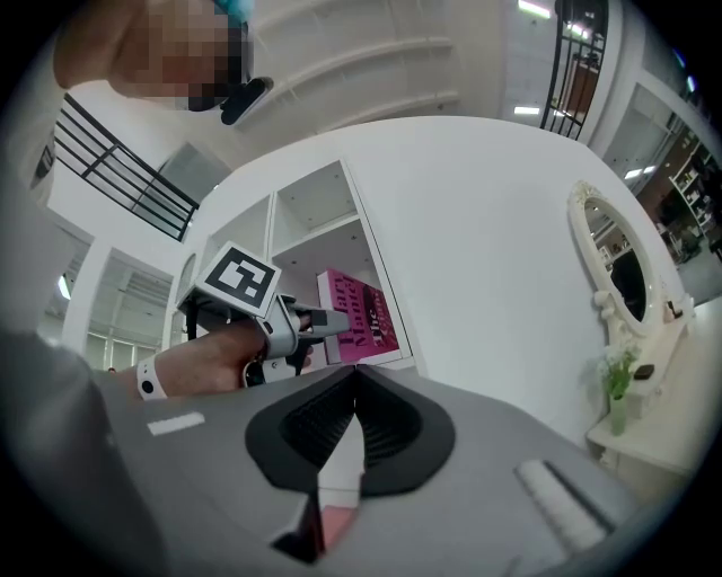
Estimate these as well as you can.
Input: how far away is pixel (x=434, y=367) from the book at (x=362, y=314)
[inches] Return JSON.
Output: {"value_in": 11.0}
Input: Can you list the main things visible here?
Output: Grippers, book, white shelves, oval mirror, vase of flowers, railings, a person
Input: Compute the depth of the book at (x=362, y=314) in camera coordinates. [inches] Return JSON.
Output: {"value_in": 12.6}
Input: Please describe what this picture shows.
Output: A fisheye view from a gripper shows a person's arm with another gripper, bearing a black-and-white square marker, at a pink book in a white shelf unit, with an ornate white mirror and flowers to the right.
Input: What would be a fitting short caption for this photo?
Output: Handheld gripper reaching for a shelved book
